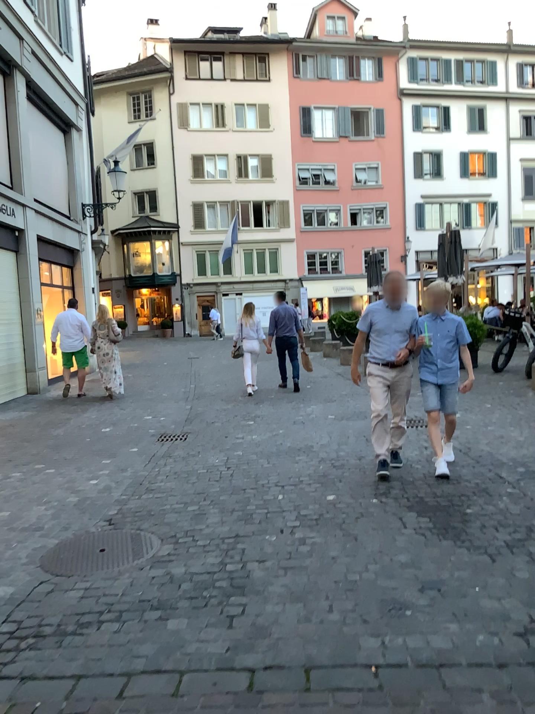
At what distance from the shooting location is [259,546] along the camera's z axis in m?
3.47

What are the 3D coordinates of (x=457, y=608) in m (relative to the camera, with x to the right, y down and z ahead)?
(0.85, 1.15, 2.64)

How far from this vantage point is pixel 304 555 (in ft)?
10.8

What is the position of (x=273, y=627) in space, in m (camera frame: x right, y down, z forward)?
(0.03, 1.20, 2.55)

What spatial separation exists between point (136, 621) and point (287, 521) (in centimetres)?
138

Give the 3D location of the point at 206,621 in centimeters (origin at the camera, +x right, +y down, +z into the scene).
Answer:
(-27, 122, 264)

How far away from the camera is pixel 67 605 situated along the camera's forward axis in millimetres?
2928

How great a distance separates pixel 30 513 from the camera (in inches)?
171

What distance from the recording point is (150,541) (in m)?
3.70

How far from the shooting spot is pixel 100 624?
271 cm

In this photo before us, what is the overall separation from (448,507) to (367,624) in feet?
5.43

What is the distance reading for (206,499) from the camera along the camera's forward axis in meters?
4.47

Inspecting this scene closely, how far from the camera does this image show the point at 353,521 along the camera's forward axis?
3787 millimetres

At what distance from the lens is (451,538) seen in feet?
11.3
